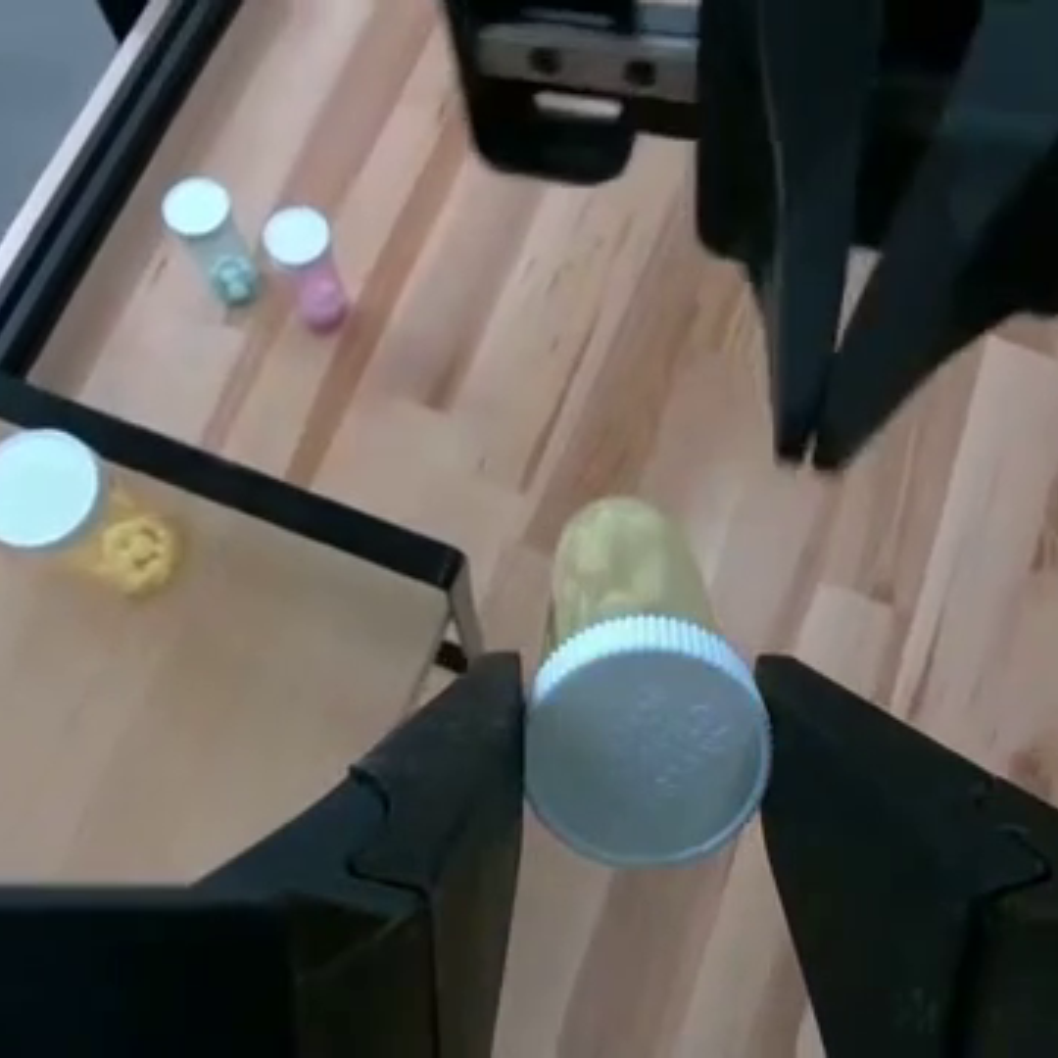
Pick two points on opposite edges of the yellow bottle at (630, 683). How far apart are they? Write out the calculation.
Physical span ≈ 2.3 cm
Opposite edges: (533, 683), (753, 683)
Span in pixels = 753 − 533 = 220 px
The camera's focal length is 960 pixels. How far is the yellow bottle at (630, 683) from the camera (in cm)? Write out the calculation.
Depth = focal length × physical span ÷ span in pixels = 960 × 2.3 ÷ 220 = 10.0 cm
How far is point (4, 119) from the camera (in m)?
1.394
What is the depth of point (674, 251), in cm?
45.6
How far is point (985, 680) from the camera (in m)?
0.408
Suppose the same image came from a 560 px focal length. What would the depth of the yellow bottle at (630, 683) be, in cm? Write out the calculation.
Depth = focal length × physical span ÷ span in pixels = 560 × 2.3 ÷ 220 = 5.9 cm
